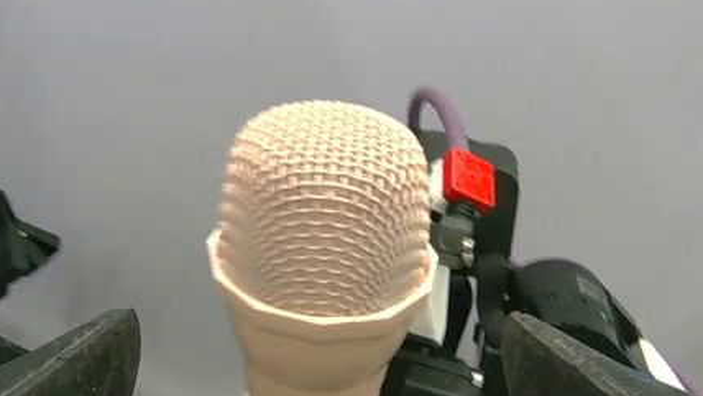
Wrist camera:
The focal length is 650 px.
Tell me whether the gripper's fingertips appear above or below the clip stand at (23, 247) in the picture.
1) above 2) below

2

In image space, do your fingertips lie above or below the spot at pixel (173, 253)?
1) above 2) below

2

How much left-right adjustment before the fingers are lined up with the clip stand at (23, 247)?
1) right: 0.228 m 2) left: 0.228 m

2

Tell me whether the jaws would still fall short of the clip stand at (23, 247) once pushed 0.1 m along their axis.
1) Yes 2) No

1

